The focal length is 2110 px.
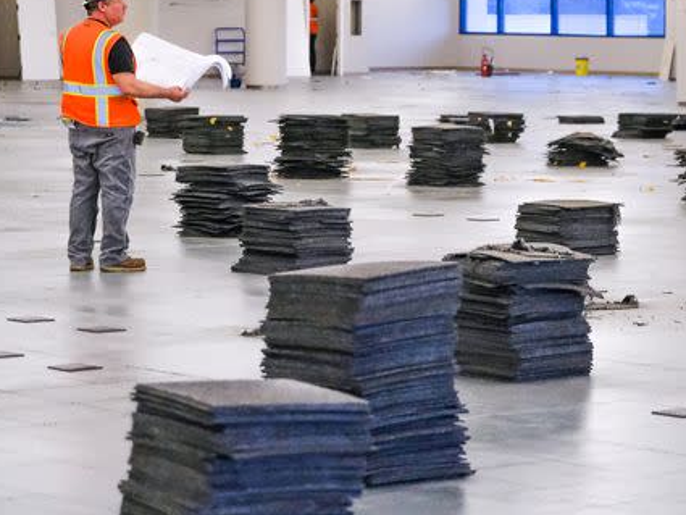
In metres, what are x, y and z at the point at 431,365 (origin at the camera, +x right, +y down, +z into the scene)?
(0.35, 0.43, 8.38)

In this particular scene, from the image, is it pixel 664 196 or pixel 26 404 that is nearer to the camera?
pixel 26 404

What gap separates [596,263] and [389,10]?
5872cm

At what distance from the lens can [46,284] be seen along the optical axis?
582 inches

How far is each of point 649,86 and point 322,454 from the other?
5460cm

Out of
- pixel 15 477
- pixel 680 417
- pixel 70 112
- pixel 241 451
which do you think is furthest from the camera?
pixel 70 112

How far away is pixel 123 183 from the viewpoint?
15.4m

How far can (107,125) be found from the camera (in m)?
15.2

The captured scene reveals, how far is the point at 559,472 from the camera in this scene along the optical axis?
8517mm

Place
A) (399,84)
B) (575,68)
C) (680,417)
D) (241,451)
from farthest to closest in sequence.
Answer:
(575,68) → (399,84) → (680,417) → (241,451)

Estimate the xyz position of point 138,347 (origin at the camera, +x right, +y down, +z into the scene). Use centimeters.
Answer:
(-115, 51, 1180)

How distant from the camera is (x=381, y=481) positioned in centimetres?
815

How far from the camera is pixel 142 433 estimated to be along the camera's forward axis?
21.5ft

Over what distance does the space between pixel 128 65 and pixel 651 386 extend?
18.9 feet

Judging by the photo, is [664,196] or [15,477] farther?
[664,196]

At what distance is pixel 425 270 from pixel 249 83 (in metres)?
45.6

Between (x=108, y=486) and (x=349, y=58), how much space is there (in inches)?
2476

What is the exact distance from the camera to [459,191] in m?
23.7

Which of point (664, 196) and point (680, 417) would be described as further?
point (664, 196)

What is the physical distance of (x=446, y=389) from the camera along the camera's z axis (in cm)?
836

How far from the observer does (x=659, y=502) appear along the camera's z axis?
26.1ft

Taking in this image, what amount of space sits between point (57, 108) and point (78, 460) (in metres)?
35.1

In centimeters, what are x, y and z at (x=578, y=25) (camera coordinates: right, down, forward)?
(851, -839, 7616)
